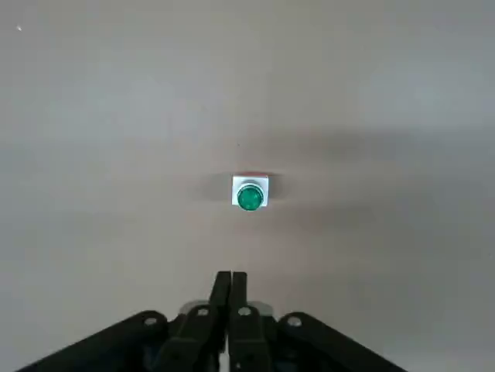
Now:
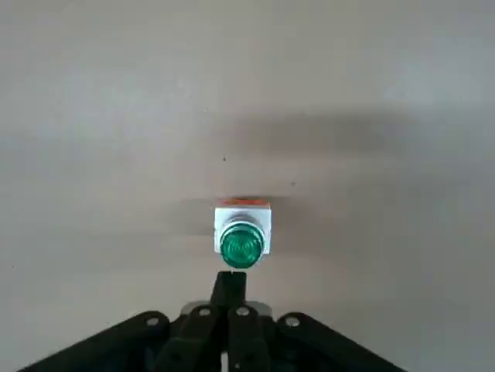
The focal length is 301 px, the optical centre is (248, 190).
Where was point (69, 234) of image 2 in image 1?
[127, 196]
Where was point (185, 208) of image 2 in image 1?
[209, 179]
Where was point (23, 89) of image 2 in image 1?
[103, 94]
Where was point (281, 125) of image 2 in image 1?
[278, 122]
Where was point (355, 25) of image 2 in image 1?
[328, 56]
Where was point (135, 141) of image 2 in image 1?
[177, 131]
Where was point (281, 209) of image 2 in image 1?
[277, 181]
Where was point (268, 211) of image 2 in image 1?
[267, 178]
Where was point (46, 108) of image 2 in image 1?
[118, 107]
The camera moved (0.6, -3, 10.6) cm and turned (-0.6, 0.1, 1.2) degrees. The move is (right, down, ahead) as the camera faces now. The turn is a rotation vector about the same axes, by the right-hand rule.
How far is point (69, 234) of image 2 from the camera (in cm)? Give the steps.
Same point in image 1: (127, 196)
Lens distortion: small
Corrected for the turn = (127, 196) rotated by (0.6, -0.1, -1.2) degrees = (127, 195)
Shift in x = 127 - 69 = 58 px
Pixels from centre = 127 - 248 = -121 px
Depth = (focal length · move right - pixels from centre · move ahead) / shift = (301 · 0.6 - (-121) · 10.6) / 58 = (180.6 - (-1282.6)) / 58 = 1463.2 / 58 = 25.2 cm
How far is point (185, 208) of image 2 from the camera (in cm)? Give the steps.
Same point in image 1: (209, 179)
Lens distortion: small
Corrected for the turn = (209, 179) rotated by (0.6, -0.1, -1.2) degrees = (208, 177)
Shift in y = 177 - 208 = -31 px
Pixels from centre = 177 - 190 = -13 px
Depth = (focal length · move down - pixels from centre · move ahead) / shift = (301 · (-3) - (-13) · 10.6) / (-31) = (-903 - (-137.8)) / (-31) = -765.2 / (-31) = 24.7 cm
